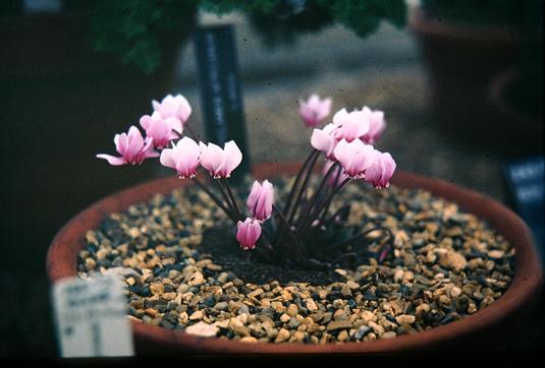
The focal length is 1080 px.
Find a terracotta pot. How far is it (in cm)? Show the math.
Pixel: (434, 339)
Opposite edges: (47, 265), (540, 290)
Span in pixels = sqrt((540 - 47)**2 + (290 - 265)**2) = 494 px
Physical span ~ 20.8 cm
Depth = focal length * physical span / span in pixels = 1080 * 20.8 / 494 = 45.5 cm
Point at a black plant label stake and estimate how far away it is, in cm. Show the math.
Pixel: (221, 89)
Opposite edges: (211, 26), (237, 181)
Span in pixels = sqrt((237 - 211)**2 + (181 - 26)**2) = 157 px
Physical span ~ 8.2 cm
Depth = focal length * physical span / span in pixels = 1080 * 8.2 / 157 = 56.4 cm
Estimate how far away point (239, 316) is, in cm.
44.8
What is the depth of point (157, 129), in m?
0.455
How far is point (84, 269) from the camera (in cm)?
48.7
